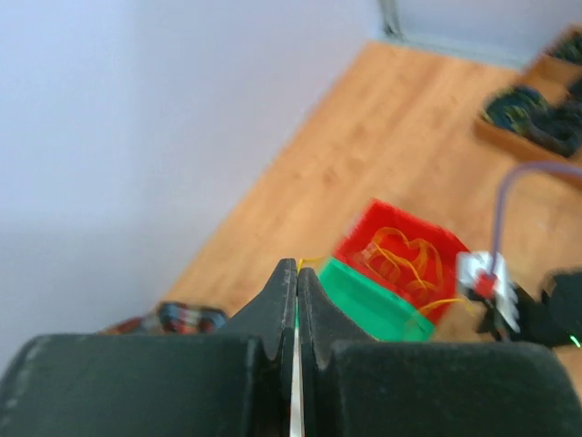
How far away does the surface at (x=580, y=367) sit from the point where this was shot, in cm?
around 49.4 cm

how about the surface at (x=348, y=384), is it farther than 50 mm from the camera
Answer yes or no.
no

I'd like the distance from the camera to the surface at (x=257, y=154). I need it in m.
around 0.843 m

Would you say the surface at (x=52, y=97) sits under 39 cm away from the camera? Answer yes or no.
no

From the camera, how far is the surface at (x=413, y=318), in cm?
around 55.2 cm

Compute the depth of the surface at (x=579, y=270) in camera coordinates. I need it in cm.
around 32.4 cm

